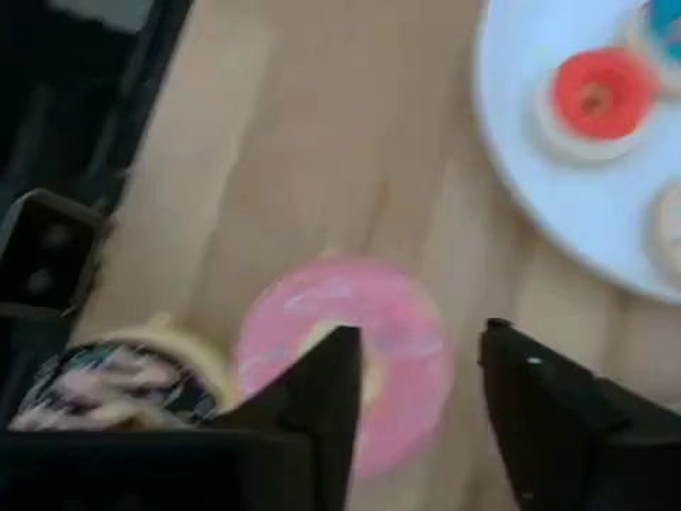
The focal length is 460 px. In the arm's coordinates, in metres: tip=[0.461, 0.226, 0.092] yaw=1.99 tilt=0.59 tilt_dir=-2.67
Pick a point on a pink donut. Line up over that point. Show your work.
Pink donut: at (410, 344)
Going straight down, the gripper lands at: (410, 346)
Gap right in the image: about 0.000 m
Gap up in the image: about 0.001 m
Image right, in the arm's axes = (cos(yaw), sin(yaw)) = (cos(1.99), sin(1.99)) = (-0.407, 0.913)
Image up, in the arm's axes = (-sin(yaw), cos(yaw)) = (-0.913, -0.407)
Move = gap right * image right + gap up * image up = 0.000 * (-0.407, 0.913) + 0.001 * (-0.913, -0.407) = (-0.001, 0.000) m
New position = tip + move = (0.461, 0.226) + (-0.001, 0.000) = (0.460, 0.226) m
Length of the move = sqrt((-0.001)^2 + 0.000^2) = 0.001 m
Already lined up (within 0.02 m)? 0.001 < 0.02, so yes
